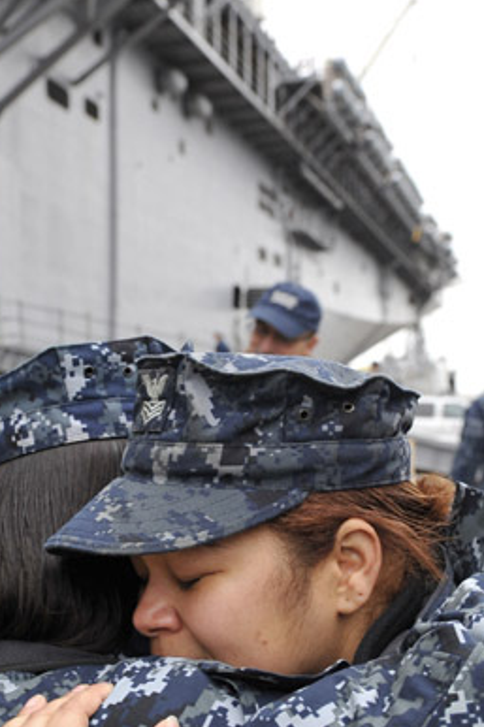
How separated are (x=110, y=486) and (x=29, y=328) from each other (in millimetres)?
17272

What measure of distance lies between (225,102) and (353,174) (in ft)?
47.0

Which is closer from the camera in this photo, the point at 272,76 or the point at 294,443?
the point at 294,443

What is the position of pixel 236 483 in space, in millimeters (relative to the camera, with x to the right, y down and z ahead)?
(-6, 127, 1057)

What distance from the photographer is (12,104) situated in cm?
1739

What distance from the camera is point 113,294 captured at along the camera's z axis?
70.2 feet

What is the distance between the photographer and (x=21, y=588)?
3.51 ft

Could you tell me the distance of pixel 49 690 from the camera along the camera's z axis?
0.93 meters

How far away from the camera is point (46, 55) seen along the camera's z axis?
18395 mm

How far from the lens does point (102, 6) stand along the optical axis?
58.3ft

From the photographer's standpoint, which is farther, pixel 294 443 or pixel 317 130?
pixel 317 130

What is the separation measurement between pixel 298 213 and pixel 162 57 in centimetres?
1319

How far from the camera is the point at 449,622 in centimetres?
90

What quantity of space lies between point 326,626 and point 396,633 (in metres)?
0.10

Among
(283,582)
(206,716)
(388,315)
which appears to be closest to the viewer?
(206,716)

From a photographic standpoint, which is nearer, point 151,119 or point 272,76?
point 151,119

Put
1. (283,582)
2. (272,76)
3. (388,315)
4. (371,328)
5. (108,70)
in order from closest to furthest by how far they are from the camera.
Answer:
(283,582)
(371,328)
(108,70)
(272,76)
(388,315)

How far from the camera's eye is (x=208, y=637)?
1.05m

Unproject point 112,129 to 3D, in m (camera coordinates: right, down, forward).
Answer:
(-2.75, -4.86, 21.49)

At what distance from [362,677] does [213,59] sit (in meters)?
24.7

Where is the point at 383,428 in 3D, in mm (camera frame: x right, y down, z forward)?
(157, 75, 1144)

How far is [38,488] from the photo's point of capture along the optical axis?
3.89ft

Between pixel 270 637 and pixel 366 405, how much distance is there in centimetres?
27
